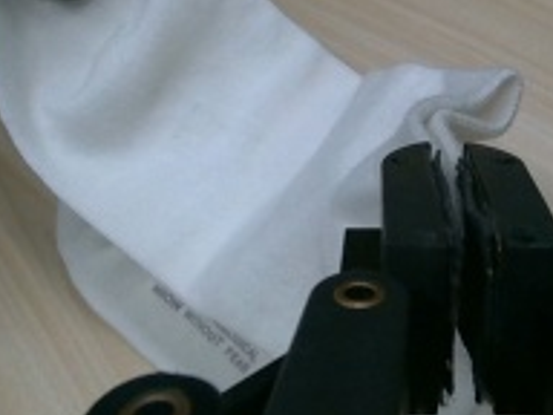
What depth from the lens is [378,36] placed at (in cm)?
24.3

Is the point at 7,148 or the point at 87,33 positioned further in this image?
the point at 7,148

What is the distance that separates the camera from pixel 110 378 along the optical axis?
202 millimetres

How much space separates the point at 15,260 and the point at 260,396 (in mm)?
188

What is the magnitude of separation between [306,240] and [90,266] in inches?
3.49

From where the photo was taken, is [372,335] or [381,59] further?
[381,59]

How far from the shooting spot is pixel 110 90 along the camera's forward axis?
0.608 feet

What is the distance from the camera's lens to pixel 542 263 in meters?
0.072

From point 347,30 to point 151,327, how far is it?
0.134m

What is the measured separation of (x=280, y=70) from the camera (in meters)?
0.190

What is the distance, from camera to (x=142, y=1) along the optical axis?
185 mm

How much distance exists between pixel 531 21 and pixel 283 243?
0.138m

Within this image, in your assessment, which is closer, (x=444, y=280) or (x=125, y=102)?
(x=444, y=280)

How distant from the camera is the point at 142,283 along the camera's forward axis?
0.210 meters

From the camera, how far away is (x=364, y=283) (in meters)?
0.074

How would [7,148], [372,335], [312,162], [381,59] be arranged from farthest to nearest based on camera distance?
1. [7,148]
2. [381,59]
3. [312,162]
4. [372,335]

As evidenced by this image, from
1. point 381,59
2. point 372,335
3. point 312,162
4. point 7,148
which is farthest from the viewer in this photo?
point 7,148

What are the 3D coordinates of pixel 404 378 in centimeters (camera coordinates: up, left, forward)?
(-1.7, -1.3, 6.1)

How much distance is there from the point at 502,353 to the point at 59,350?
0.550 feet

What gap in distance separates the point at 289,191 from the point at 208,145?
0.094 ft

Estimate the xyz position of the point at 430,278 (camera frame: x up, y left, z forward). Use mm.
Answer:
(-9, -20, 78)

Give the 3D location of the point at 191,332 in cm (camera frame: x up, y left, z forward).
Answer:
(-3.7, 2.4, 19.6)

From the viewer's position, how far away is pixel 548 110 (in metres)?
0.203
